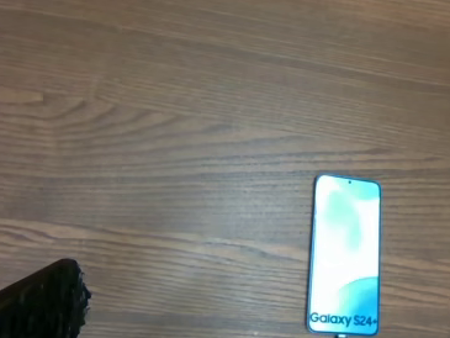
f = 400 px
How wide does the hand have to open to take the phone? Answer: 7.4 centimeters.
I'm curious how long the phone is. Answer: 15.9 centimeters.
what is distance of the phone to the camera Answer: 40.6 centimeters.
